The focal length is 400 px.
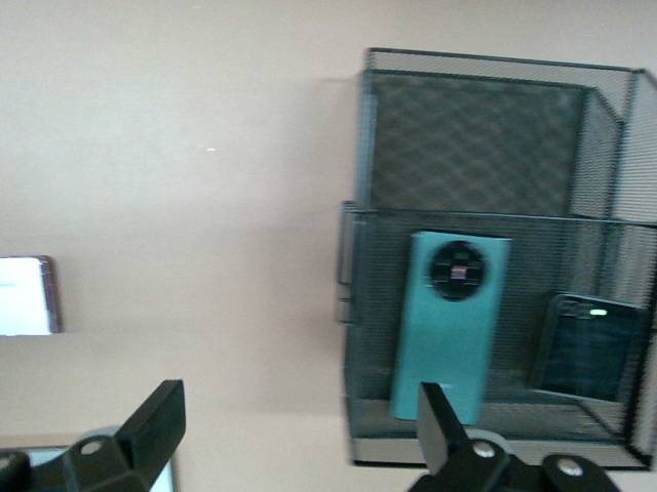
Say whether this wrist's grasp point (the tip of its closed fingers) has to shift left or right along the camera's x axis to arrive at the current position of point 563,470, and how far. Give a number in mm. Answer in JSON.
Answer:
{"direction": "right", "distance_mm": 67}

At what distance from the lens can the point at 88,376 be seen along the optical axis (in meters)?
0.447

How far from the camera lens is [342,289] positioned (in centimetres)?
44.0

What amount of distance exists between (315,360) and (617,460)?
0.287m

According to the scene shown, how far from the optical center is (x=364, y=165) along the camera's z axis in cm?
31.2

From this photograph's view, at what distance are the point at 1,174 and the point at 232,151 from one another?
242 mm

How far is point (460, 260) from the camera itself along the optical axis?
0.962 feet

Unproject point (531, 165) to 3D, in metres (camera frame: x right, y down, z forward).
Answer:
(0.216, -0.089, 0.426)

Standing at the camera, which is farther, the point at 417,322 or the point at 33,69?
the point at 33,69

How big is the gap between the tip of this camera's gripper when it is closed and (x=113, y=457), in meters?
0.077

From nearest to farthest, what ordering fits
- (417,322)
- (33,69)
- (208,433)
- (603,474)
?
(603,474), (417,322), (33,69), (208,433)

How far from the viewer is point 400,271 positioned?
1.030ft

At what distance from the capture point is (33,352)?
44.0 cm

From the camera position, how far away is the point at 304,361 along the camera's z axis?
45.2 cm

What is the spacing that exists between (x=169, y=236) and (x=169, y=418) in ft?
1.054

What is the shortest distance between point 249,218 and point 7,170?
25.5 centimetres

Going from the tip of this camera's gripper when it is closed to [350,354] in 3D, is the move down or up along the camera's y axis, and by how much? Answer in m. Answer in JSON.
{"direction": "down", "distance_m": 0.026}

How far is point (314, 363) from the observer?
45.3 cm

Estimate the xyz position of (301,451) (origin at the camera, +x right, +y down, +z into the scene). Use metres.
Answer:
(-0.035, 0.243, 0.470)

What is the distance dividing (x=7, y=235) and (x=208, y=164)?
0.753 feet

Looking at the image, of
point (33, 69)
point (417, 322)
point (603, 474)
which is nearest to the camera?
point (603, 474)

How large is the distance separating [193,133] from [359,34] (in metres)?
0.198

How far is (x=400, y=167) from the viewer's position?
422mm

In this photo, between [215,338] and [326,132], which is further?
[215,338]

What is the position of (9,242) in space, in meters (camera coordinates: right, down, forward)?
(-0.344, -0.006, 0.421)

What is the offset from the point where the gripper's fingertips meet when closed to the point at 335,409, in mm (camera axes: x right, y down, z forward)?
(16, 130, 299)

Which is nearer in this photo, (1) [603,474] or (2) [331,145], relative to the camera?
(1) [603,474]
